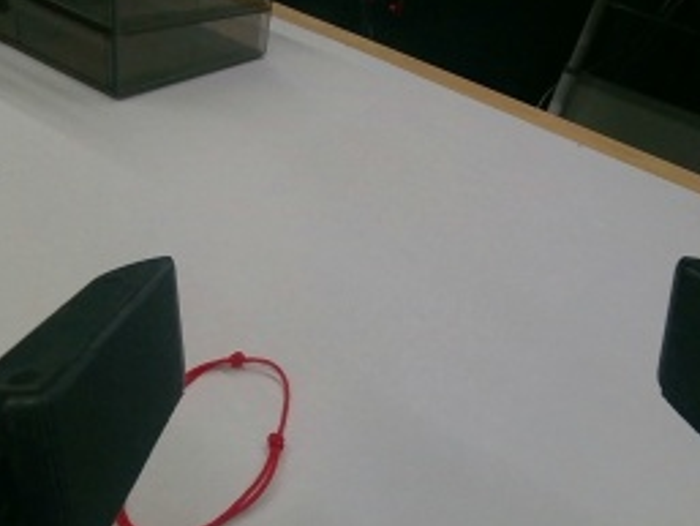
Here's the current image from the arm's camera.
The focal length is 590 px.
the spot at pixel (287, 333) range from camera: 21.2cm
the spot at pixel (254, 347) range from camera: 20.4cm
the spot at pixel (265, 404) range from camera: 18.6cm
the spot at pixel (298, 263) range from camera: 24.5cm
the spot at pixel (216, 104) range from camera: 34.6cm
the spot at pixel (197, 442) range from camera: 17.1cm
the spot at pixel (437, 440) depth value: 18.9cm
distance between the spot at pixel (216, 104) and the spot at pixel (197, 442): 22.9cm
